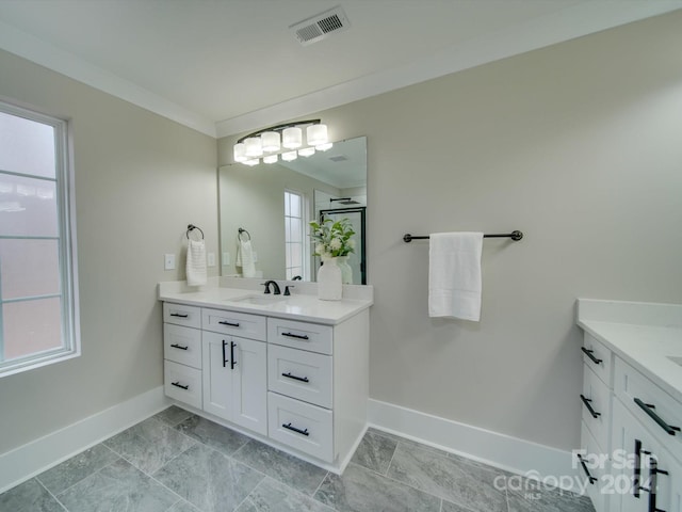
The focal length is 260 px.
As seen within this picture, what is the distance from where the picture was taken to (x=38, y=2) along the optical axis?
1.21m

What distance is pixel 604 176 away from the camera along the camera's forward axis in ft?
4.20

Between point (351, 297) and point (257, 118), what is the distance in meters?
1.69

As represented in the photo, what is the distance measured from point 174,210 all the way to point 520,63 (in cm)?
253

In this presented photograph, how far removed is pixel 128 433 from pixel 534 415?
253 cm

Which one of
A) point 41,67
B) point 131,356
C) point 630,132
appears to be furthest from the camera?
point 131,356

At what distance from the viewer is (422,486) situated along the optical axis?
1.37 metres

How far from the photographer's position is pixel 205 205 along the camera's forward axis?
2387mm

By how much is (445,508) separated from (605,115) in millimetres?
2033

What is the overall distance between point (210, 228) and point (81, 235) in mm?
912

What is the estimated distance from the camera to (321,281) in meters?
1.84

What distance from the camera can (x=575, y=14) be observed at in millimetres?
1278

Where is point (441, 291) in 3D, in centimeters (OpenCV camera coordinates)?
(59, 21, 153)

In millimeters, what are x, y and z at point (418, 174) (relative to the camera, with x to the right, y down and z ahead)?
(494, -521, 1680)

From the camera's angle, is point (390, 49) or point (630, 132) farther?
point (390, 49)

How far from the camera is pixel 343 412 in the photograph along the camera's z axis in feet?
4.89

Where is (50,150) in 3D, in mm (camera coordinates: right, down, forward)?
(-1759, -636, 1592)

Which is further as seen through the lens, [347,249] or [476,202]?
[347,249]

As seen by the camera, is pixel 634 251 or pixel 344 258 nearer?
pixel 634 251

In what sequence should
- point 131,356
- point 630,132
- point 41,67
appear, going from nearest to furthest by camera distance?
point 630,132
point 41,67
point 131,356

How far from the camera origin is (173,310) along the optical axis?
1.99m

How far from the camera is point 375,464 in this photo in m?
1.52

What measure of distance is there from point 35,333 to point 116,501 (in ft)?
3.42
